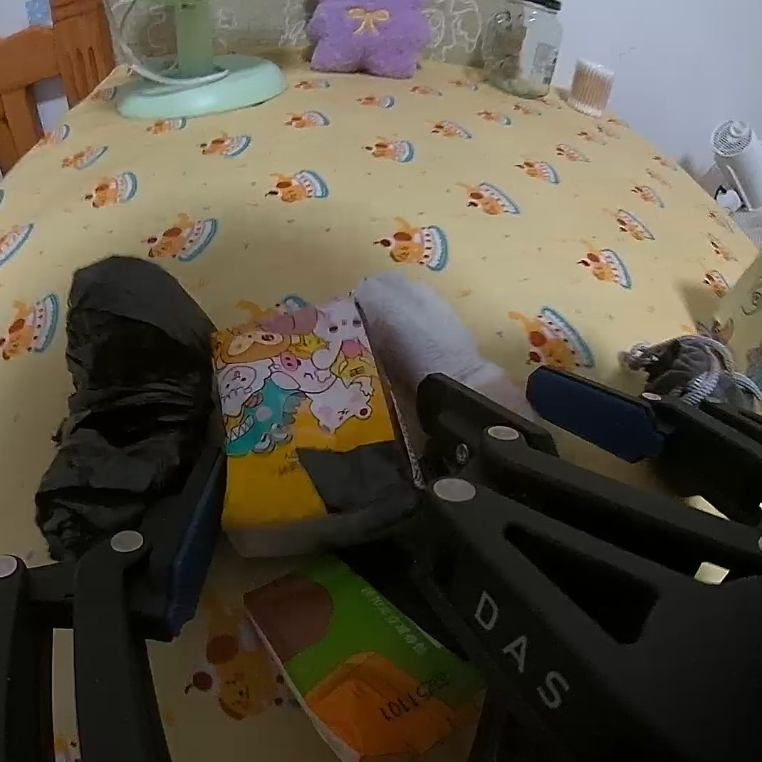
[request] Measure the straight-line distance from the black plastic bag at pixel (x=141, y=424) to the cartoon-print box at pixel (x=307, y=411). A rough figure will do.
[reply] 2 inches.
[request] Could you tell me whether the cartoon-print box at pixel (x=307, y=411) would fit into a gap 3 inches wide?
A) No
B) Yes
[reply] B
